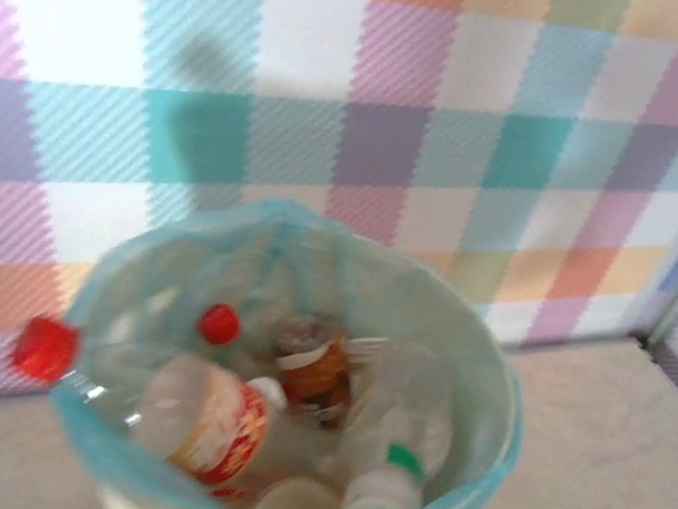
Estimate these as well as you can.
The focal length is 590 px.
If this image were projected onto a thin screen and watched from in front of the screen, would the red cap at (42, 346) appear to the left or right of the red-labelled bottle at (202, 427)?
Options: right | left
left
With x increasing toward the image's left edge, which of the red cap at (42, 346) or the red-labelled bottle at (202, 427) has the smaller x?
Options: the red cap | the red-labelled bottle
the red-labelled bottle
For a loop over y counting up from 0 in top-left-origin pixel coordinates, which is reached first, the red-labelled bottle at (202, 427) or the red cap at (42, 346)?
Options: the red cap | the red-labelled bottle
the red cap
